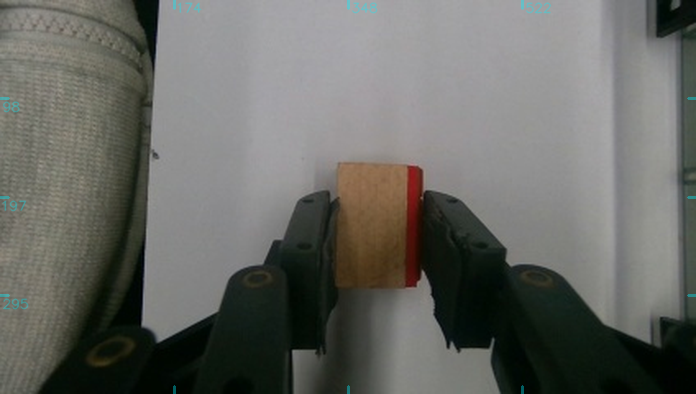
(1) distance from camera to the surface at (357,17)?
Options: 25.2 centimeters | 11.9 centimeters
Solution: 11.9 centimeters
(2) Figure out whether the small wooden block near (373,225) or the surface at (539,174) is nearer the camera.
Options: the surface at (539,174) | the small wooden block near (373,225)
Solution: the small wooden block near (373,225)
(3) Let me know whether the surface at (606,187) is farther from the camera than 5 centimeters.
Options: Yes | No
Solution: Yes
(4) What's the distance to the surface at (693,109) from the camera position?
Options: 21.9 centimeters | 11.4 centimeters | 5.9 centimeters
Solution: 11.4 centimeters
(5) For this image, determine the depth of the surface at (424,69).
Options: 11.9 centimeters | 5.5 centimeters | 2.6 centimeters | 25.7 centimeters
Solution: 11.9 centimeters
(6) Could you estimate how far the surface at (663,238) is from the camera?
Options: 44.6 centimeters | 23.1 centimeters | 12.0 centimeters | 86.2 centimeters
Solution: 12.0 centimeters
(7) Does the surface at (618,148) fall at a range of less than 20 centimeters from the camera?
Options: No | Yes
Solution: Yes
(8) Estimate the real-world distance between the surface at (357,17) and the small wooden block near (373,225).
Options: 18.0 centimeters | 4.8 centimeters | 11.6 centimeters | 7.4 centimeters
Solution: 7.4 centimeters
